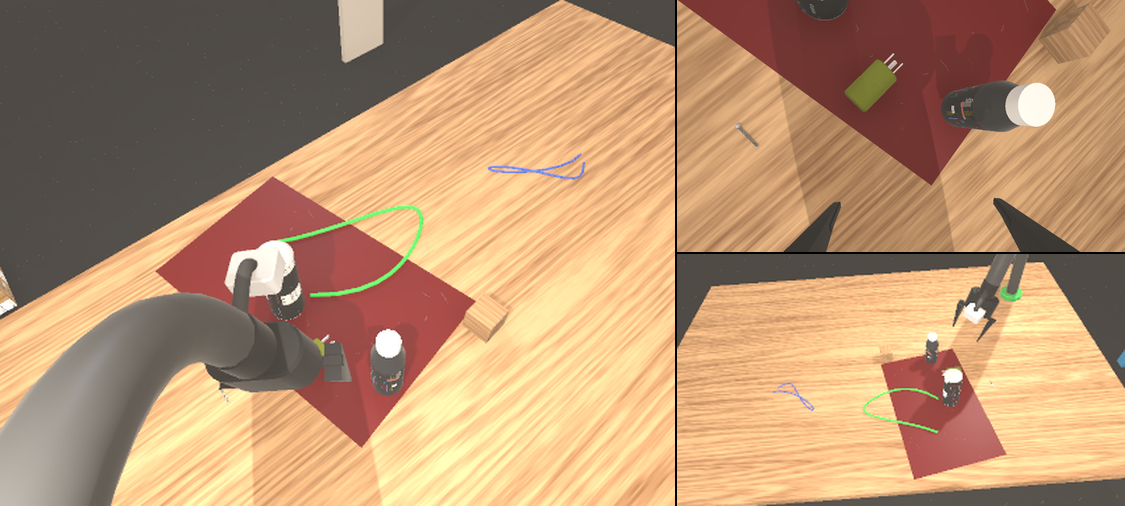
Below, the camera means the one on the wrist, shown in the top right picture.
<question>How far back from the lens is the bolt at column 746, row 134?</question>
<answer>Approximately 8.8 inches.</answer>
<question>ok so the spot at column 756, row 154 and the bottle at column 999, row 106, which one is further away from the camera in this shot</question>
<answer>The farther one is the spot at column 756, row 154.</answer>
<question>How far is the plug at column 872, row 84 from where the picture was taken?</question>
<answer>About 8.4 inches.</answer>
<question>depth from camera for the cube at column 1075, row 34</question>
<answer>10.0 inches, roughly.</answer>
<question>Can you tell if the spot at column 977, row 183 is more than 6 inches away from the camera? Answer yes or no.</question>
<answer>yes</answer>
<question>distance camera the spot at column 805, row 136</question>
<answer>It's roughly 9.4 inches from the lens.</answer>
